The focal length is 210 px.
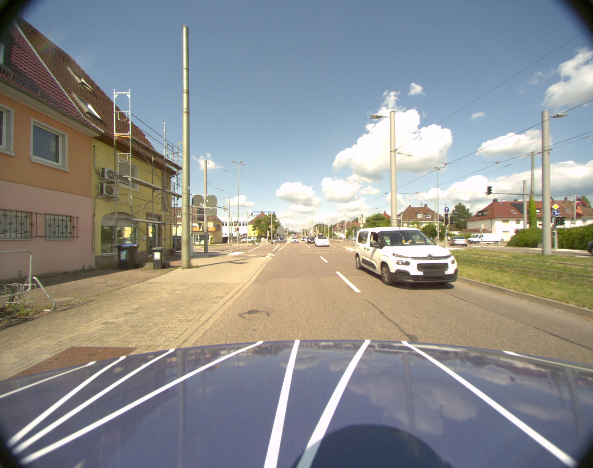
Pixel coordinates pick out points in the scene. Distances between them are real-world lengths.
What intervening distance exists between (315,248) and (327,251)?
3969 millimetres

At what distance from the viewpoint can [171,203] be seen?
15245 millimetres

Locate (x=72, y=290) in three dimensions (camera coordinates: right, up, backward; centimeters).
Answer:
(-646, -156, -597)

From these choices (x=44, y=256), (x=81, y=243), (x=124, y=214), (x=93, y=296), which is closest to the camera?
(x=93, y=296)

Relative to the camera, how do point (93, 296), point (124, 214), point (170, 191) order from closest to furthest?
point (93, 296) < point (124, 214) < point (170, 191)

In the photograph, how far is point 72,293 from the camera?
18.7ft

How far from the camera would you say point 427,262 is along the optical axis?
590 cm

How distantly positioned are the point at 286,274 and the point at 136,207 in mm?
9905

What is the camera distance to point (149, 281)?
24.1 ft

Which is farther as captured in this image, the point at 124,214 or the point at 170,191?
the point at 170,191

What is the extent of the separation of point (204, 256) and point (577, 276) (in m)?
19.4

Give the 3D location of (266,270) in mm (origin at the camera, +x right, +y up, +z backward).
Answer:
(-1483, -1621, -9988)

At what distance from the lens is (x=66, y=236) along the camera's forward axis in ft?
27.6

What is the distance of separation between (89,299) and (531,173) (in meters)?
43.6

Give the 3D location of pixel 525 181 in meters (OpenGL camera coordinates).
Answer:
(32.66, 7.92, -29.85)

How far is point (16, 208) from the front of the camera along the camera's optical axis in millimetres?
6855

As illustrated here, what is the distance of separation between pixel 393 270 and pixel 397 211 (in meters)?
7.23

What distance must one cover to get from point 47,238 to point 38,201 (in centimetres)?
139

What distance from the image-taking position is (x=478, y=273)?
764 cm

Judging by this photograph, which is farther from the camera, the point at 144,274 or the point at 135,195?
the point at 135,195

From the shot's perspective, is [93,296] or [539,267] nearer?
[93,296]

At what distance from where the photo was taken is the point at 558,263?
1025 centimetres

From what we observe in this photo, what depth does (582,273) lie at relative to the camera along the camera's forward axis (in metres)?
7.67
